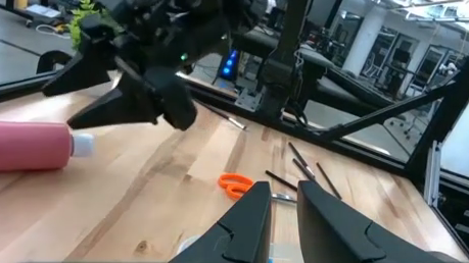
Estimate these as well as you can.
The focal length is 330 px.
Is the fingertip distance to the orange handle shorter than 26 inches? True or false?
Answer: true
